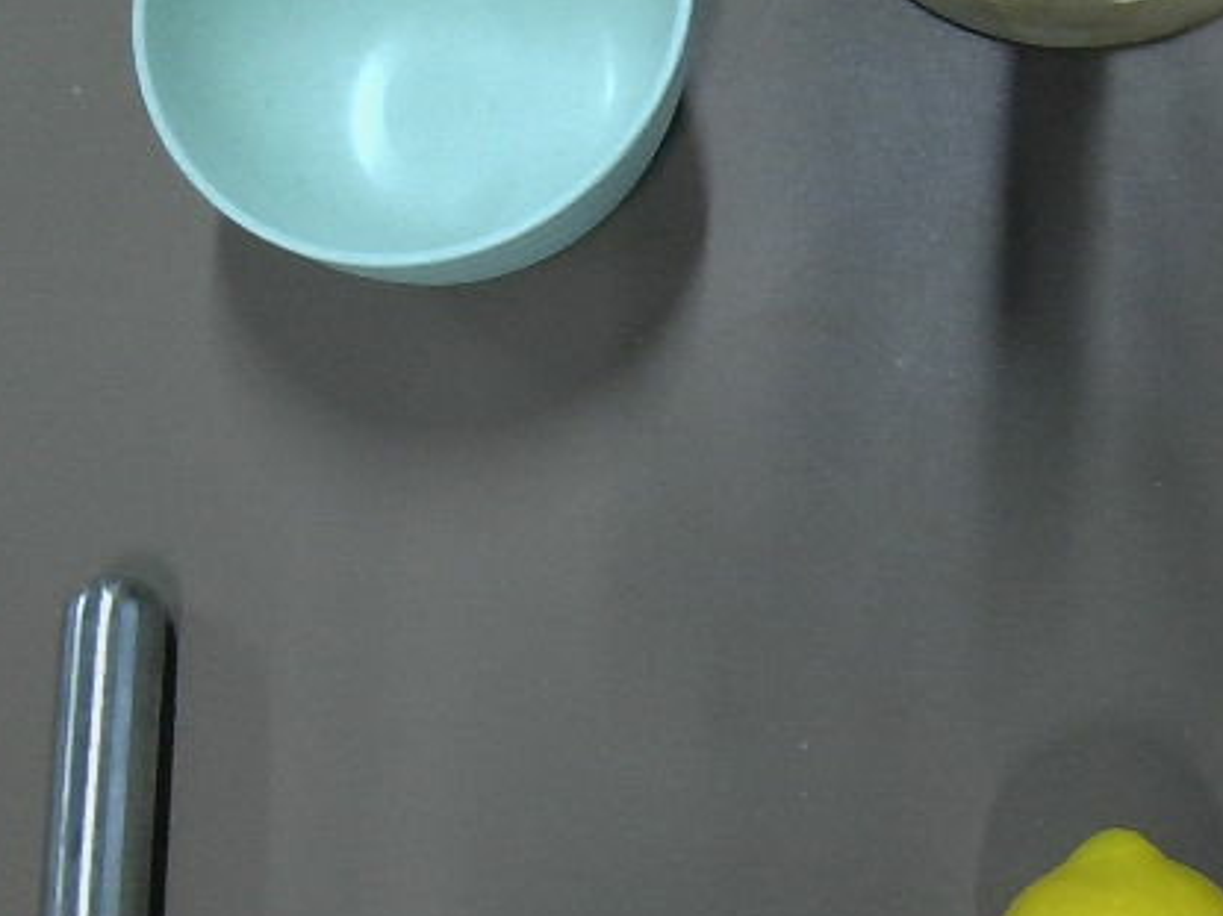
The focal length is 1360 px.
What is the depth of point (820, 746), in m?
0.34
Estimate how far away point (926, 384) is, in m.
0.35
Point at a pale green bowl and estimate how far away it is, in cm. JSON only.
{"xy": [411, 113], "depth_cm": 36.9}
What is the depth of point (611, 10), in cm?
35.8
